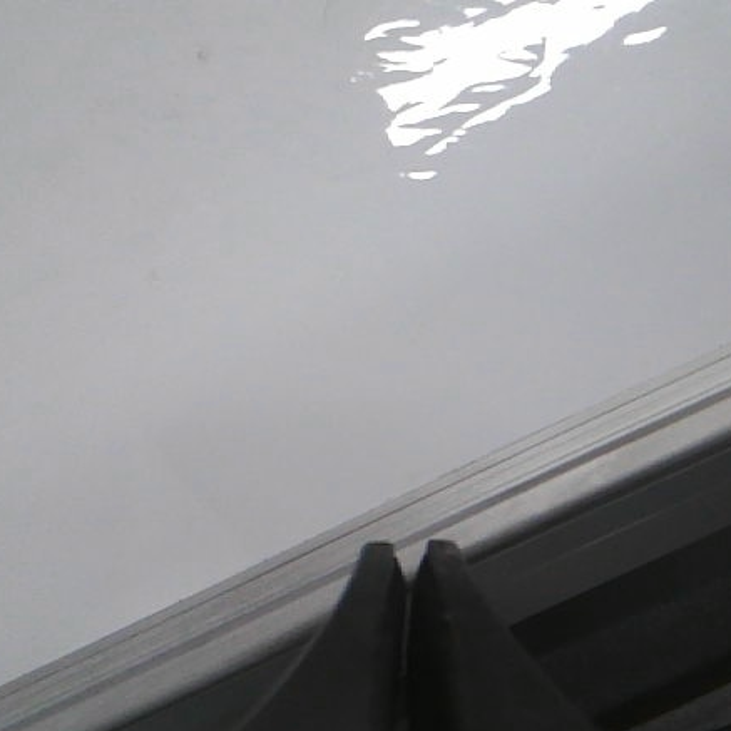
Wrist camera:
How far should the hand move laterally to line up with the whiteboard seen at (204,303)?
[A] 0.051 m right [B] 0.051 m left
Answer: B
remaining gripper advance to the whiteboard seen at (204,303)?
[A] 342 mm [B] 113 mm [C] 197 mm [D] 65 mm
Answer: B
